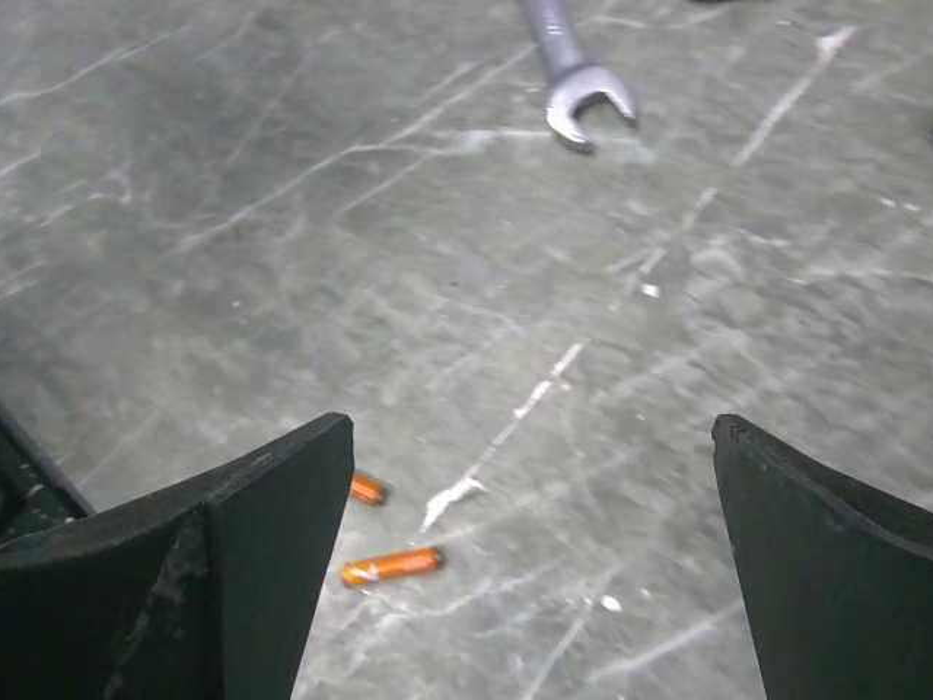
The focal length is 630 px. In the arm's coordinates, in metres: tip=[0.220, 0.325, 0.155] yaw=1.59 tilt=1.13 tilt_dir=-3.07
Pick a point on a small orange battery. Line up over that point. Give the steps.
Small orange battery: pixel (416, 562)
Going straight down, the gripper lands at: (578, 468)
Offset right in the picture ≈ -0.071 m
Offset up in the picture ≈ -0.041 m
Picture right, in the arm's axes = (cos(yaw), sin(yaw)) = (cos(1.59), sin(1.59)) = (-0.019, 1.000)
Picture up, in the arm's axes = (-sin(yaw), cos(yaw)) = (-1.000, -0.019)
Move = offset right × picture right + offset up × picture up = -0.071 × (-0.019, 1.000) + (-0.041) × (-1.000, -0.019) = (0.042, -0.070) m
Target = tip + move = (0.220, 0.325) + (0.042, -0.070) = (0.262, 0.255) m
Distance to move = √(0.042² + (-0.070)²) = 0.082 m
Lined up to begin with (within 0.02 m)? 0.082 ≥ 0.02, so no
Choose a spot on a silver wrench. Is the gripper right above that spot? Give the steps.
Silver wrench: pixel (582, 80)
Going straight down, the gripper lands at: (578, 468)
Offset right in the picture ≈ 0.005 m
Offset up in the picture ≈ 0.193 m
Picture right, in the arm's axes = (cos(yaw), sin(yaw)) = (cos(1.59), sin(1.59)) = (-0.019, 1.000)
Picture up, in the arm's axes = (-sin(yaw), cos(yaw)) = (-1.000, -0.019)
Move = offset right × picture right + offset up × picture up = 0.005 × (-0.019, 1.000) + 0.193 × (-1.000, -0.019) = (-0.193, 0.001) m
Target = tip + move = (0.220, 0.325) + (-0.193, 0.001) = (0.027, 0.326) m
Distance to move = √((-0.193)² + 0.001²) = 0.193 m
Lined up (within 0.02 m)? 0.193 ≥ 0.02, so no
